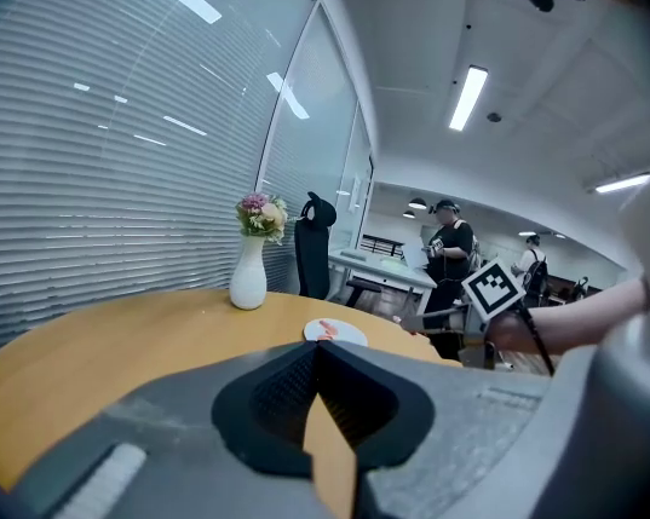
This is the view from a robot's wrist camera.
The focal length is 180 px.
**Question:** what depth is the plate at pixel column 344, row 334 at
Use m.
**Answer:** 0.442 m

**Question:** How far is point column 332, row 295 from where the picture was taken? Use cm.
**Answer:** 250.4 cm

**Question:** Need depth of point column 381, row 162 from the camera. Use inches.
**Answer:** 132.7 in

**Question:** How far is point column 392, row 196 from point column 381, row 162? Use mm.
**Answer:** 866 mm

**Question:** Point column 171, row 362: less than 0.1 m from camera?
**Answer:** No

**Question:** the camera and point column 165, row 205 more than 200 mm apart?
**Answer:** Yes

